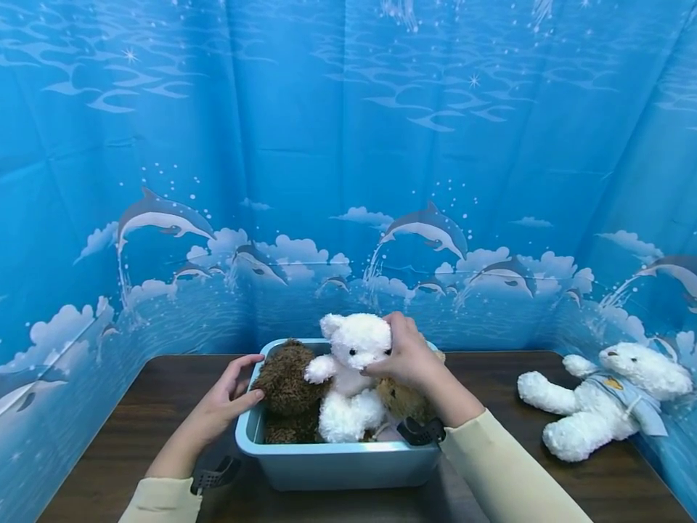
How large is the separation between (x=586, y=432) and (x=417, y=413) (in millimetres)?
333

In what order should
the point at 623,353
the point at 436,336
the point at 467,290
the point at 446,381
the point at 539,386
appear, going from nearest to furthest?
the point at 446,381, the point at 623,353, the point at 539,386, the point at 467,290, the point at 436,336

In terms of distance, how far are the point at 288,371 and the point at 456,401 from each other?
0.26 m

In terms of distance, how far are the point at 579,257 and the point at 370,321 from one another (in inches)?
20.96

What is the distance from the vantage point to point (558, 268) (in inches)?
29.01

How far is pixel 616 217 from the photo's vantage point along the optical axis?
2.192 ft

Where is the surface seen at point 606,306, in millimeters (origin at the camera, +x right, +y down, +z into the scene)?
(578, 112, 733)

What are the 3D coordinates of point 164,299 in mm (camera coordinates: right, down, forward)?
(-407, 93, 789)

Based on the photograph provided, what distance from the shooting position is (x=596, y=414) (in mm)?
598

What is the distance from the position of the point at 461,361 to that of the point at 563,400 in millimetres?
248

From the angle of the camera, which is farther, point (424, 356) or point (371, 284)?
point (371, 284)

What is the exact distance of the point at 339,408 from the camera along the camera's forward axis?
544mm

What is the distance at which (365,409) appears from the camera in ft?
1.76

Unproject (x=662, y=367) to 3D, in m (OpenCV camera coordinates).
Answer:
(0.550, 0.207, 0.567)

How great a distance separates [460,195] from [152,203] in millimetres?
605

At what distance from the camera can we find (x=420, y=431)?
439 millimetres

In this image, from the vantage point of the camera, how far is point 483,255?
734 millimetres

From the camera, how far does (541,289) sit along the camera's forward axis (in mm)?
766

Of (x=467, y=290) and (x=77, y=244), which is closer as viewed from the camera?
(x=77, y=244)

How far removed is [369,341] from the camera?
0.53 meters

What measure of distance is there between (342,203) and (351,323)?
285mm

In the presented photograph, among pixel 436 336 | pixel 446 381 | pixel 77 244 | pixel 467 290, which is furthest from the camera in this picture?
pixel 436 336
